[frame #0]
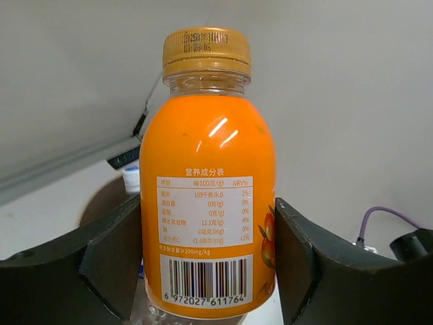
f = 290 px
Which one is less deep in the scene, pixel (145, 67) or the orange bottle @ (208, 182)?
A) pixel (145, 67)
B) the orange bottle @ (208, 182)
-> B)
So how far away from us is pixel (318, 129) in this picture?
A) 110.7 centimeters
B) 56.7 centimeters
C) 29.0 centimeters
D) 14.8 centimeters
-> B)
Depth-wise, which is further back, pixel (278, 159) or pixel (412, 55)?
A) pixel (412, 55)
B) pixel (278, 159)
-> B)
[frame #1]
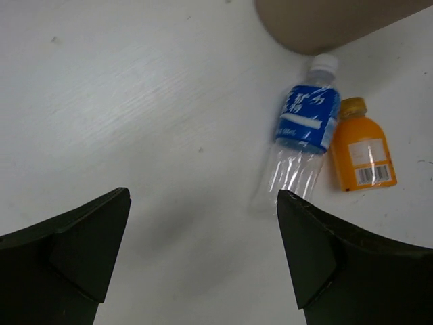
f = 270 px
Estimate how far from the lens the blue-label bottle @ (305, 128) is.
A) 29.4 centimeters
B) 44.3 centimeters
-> A)
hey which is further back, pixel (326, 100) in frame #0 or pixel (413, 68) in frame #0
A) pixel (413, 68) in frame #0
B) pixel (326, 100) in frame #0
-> B)
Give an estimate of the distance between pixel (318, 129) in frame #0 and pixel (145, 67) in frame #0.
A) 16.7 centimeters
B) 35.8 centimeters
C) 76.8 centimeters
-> B)
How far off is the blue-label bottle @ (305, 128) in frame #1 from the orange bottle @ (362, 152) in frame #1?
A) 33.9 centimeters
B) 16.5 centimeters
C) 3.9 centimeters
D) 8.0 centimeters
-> D)
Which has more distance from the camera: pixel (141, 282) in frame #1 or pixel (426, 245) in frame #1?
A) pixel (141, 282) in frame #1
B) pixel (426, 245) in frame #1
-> B)
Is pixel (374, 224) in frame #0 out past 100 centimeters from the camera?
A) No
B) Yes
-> A)
